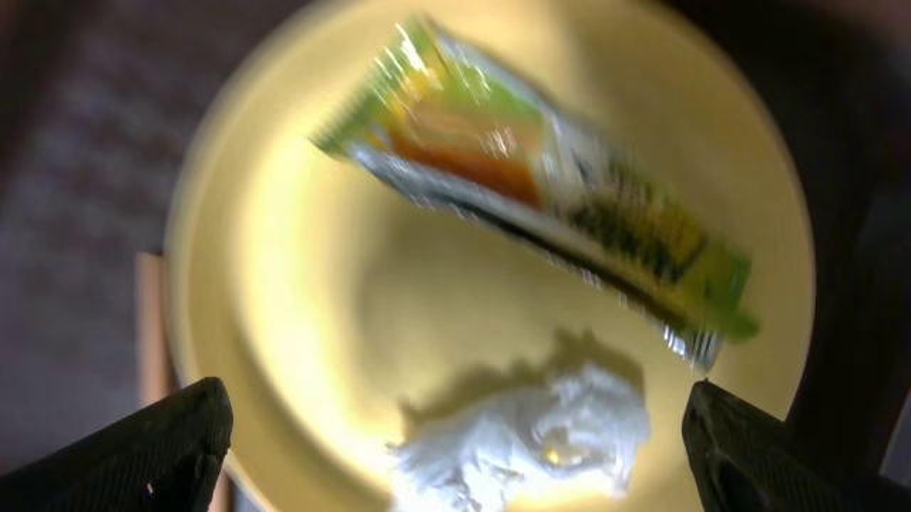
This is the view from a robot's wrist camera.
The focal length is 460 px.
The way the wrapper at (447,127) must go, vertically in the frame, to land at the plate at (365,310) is down.
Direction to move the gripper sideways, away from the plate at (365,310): right.
